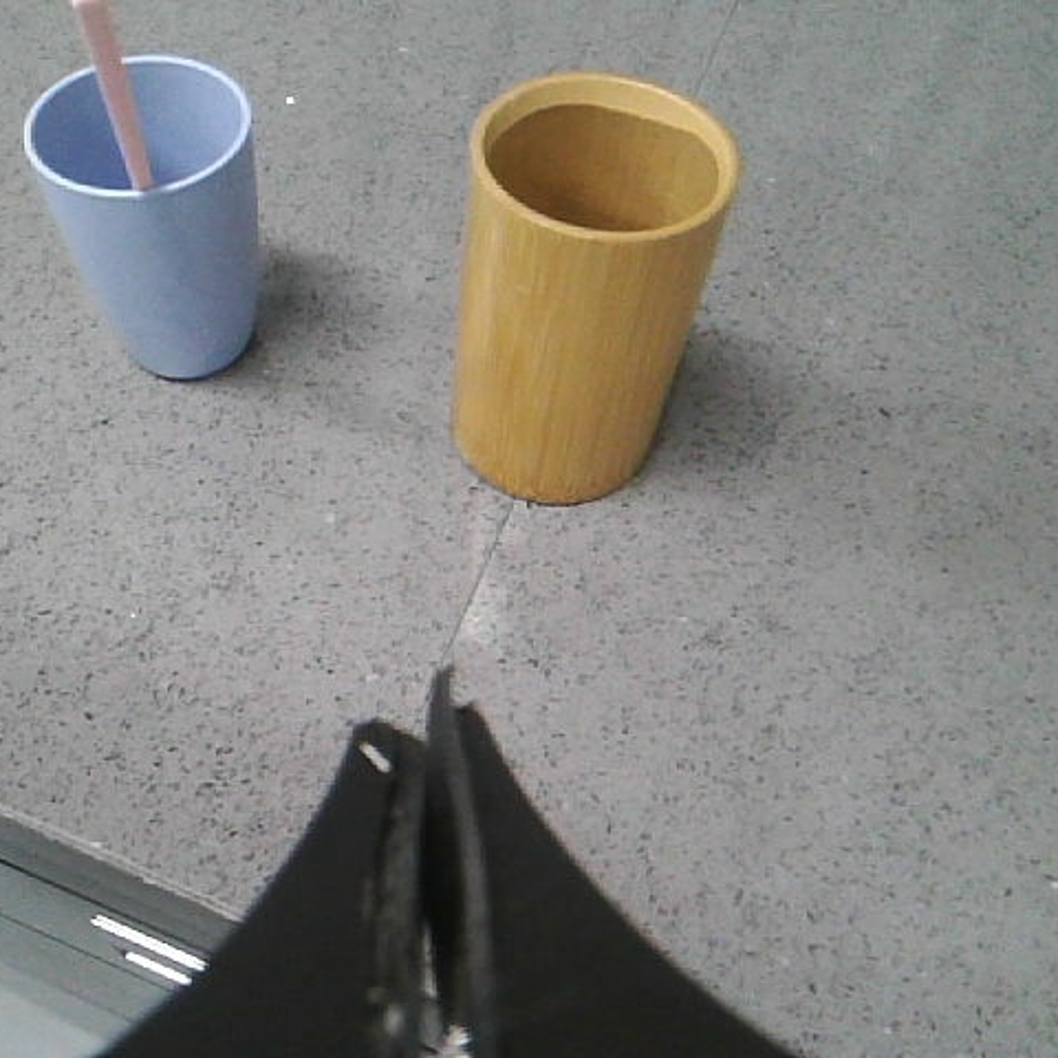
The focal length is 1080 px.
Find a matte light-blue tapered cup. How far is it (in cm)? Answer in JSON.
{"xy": [166, 254], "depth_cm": 38.1}
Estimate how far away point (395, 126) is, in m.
0.553
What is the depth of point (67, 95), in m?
0.393
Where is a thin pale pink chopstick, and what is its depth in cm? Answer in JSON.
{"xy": [102, 38], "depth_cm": 27.0}
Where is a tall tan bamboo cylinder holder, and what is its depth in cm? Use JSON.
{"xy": [607, 177], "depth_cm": 37.7}
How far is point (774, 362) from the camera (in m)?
0.458
